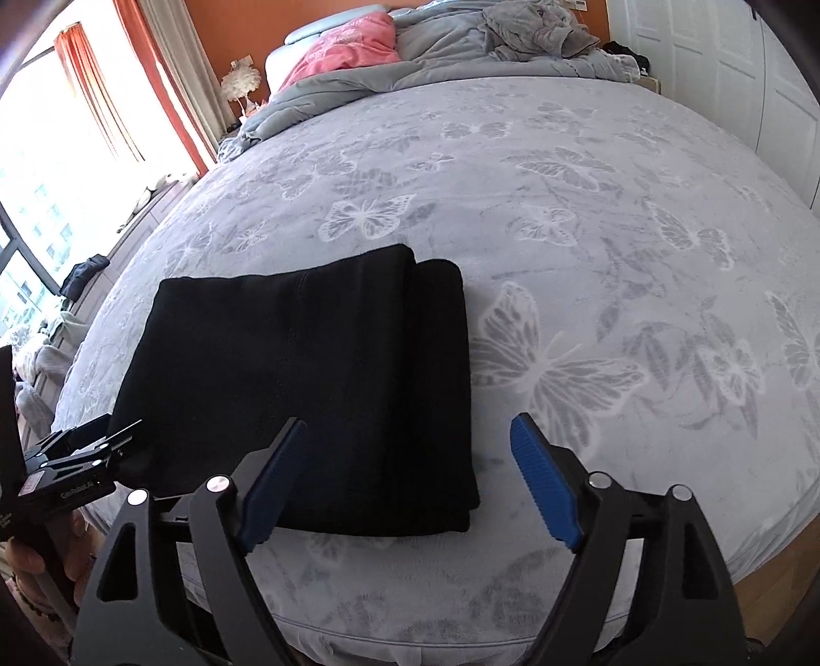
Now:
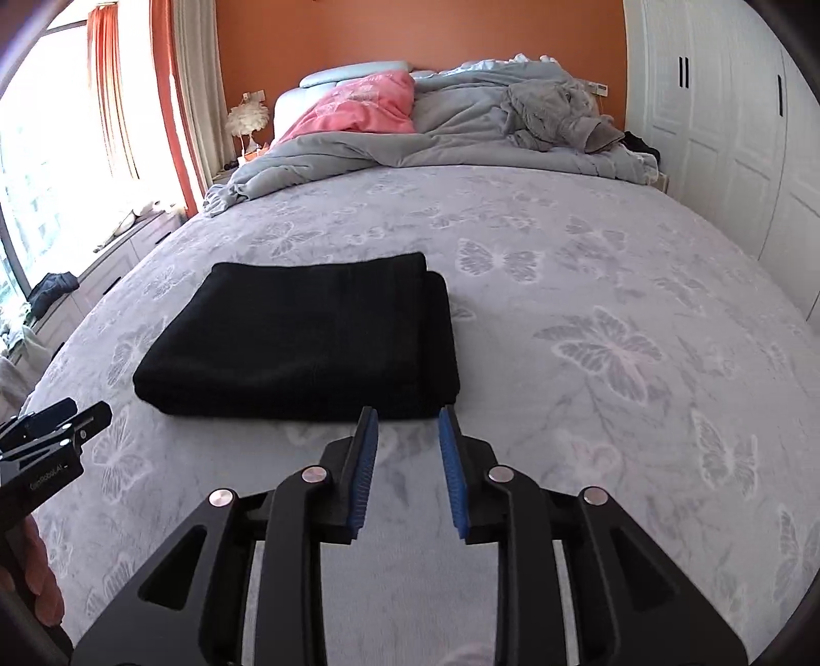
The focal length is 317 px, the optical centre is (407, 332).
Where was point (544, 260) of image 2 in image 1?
[515, 126]
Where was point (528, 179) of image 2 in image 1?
[509, 83]
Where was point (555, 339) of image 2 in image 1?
[520, 162]
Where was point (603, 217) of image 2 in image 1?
[575, 101]
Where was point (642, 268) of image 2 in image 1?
[606, 128]
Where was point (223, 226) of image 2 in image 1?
[243, 163]
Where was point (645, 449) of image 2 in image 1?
[601, 214]
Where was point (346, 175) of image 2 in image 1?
[345, 105]
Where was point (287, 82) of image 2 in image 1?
[271, 44]
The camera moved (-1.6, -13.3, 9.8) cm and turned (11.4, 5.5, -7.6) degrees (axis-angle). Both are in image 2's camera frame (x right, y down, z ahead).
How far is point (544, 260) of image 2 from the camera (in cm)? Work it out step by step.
In image 1: (515, 126)
Lens distortion: too large to triangulate
Estimated depth ≈ 41.4 cm
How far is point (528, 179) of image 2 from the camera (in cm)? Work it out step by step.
In image 1: (509, 83)
Lens distortion: too large to triangulate
Estimated depth ≈ 77.4 cm
